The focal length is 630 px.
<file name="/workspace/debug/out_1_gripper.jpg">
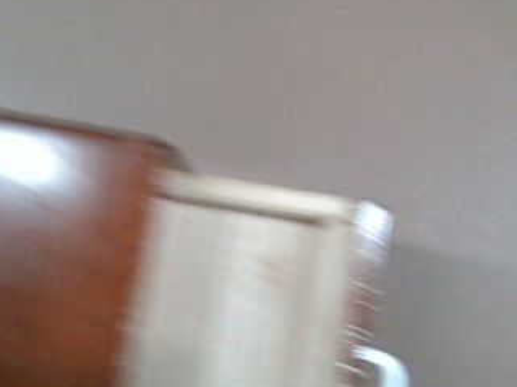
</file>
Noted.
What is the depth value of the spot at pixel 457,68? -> ~51.8 centimetres.
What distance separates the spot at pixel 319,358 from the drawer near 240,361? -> ~5.7 centimetres.
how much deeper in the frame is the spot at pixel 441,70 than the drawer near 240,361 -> ~14.3 centimetres.
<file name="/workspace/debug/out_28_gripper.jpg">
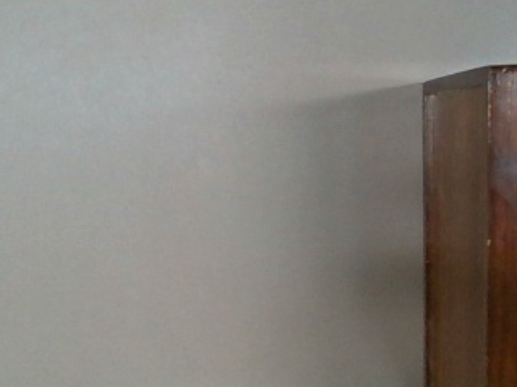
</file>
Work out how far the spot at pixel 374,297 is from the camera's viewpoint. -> ~63.0 centimetres.
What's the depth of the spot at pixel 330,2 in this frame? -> ~59.9 centimetres.
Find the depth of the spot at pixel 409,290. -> ~62.7 centimetres.
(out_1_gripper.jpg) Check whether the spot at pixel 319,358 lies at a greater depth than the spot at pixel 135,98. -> No.
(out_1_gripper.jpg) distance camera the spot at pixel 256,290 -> ~37.9 centimetres.
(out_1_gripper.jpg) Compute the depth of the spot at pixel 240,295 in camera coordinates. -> ~37.8 centimetres.
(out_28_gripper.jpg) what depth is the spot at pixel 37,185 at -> ~63.7 centimetres.
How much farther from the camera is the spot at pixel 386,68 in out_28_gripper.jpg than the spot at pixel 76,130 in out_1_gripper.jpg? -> 30.3 centimetres.
